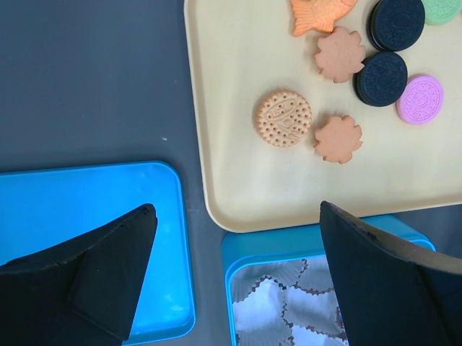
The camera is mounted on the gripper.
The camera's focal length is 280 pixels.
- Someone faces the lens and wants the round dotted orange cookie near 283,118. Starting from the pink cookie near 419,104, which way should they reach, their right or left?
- Right.
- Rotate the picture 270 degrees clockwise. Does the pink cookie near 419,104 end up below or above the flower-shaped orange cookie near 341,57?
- Above.
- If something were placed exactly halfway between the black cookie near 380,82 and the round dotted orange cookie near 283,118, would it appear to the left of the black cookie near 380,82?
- Yes.
